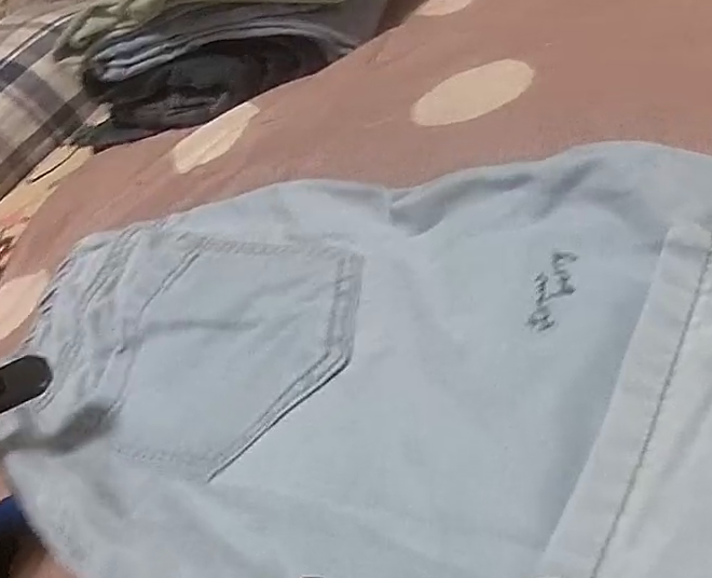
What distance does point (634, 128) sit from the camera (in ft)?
0.948

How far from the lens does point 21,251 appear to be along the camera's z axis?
53.0 centimetres

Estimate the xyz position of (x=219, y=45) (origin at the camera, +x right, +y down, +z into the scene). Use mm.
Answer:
(-102, -181, 458)

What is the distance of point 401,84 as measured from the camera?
0.421 m

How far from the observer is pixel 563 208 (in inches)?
8.77

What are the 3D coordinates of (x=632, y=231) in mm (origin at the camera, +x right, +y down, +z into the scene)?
(87, -21, 200)

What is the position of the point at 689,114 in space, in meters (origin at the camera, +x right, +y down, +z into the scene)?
(0.153, -0.090, 0.280)

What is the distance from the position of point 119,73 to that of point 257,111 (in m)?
0.119

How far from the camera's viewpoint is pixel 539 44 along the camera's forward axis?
0.389 meters

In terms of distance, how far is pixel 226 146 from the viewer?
18.31 inches

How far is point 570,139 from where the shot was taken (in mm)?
302

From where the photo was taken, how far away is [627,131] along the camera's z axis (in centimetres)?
28.9

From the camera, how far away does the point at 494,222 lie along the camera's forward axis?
234 mm

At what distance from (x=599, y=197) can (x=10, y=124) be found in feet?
2.217

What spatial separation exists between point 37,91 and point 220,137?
0.370 m
